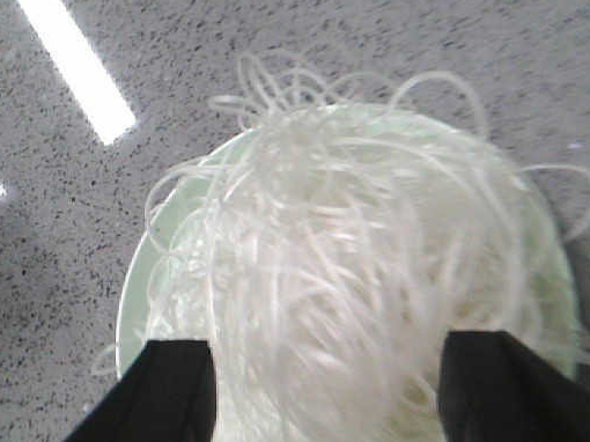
What's the distance from my viewpoint to the point at (251, 98)? Roughly is fine. Write numbers in words.

twenty-nine centimetres

Where in the image can you see the vermicelli?

(340, 249)

Let me know the depth of the tape seen at (327, 40). Roughly is fine. Write numbers in words.

no tape in this image

Give the depth of the point at (309, 48) relative to the camera. Roughly is fine. Write numbers in words.

twenty-nine centimetres

Depth ordering question: the point at (503, 439) in front of the plate seen at (134, 294) relative to the camera?

yes

